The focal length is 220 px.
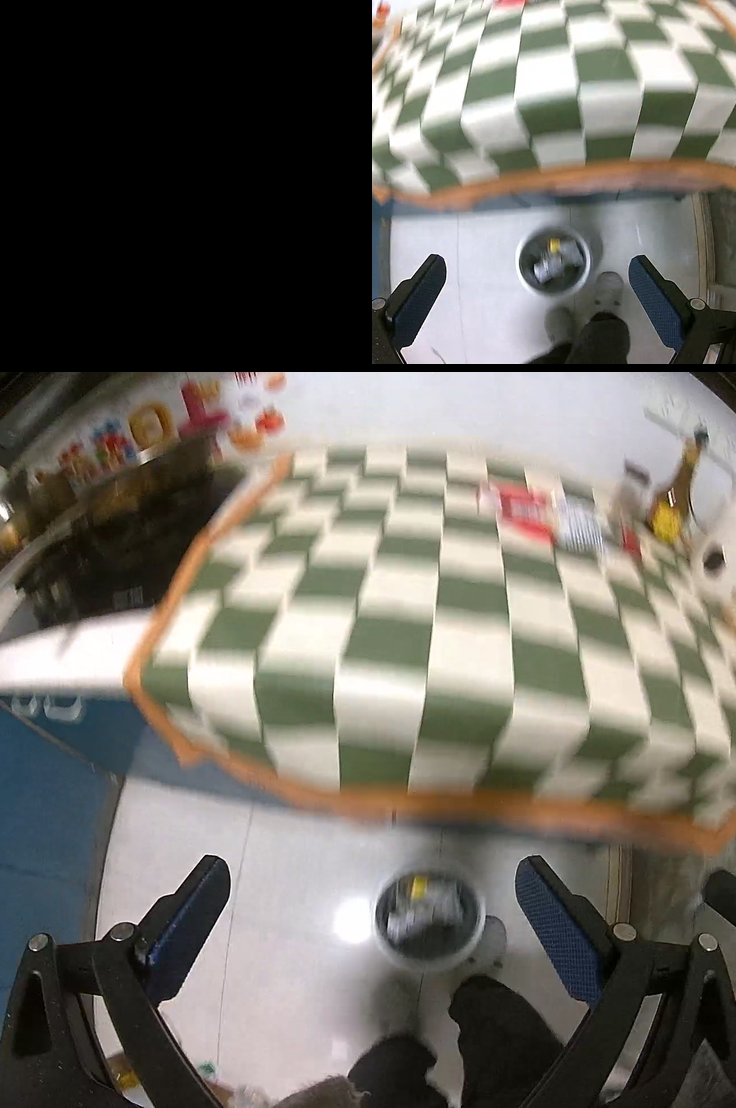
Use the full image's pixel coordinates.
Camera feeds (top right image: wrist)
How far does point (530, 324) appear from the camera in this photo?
85.6 cm

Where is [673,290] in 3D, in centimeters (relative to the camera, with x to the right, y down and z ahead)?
(5.2, 4.5, 7.7)

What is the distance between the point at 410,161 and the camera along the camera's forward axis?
342 millimetres

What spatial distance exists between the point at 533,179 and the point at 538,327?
31.16 inches

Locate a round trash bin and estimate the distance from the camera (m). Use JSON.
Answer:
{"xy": [554, 265], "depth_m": 0.807}

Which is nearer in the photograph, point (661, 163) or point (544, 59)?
point (544, 59)

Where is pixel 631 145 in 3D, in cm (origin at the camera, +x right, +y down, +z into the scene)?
(12.3, -5.7, 33.2)

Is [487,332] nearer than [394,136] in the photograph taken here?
No

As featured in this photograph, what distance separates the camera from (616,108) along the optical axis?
0.857ft

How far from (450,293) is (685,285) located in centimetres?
115.6

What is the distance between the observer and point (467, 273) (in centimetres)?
98.2

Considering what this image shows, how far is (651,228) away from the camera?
90.4 cm

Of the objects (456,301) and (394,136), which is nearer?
(394,136)

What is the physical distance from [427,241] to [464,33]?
3.624 feet

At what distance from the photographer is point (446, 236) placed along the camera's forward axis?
1062 millimetres

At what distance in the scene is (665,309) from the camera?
0.071m

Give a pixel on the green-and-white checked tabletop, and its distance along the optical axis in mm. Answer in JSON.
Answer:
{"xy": [557, 68], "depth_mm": 266}

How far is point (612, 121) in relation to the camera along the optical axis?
0.285m

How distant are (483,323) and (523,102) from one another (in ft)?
3.460
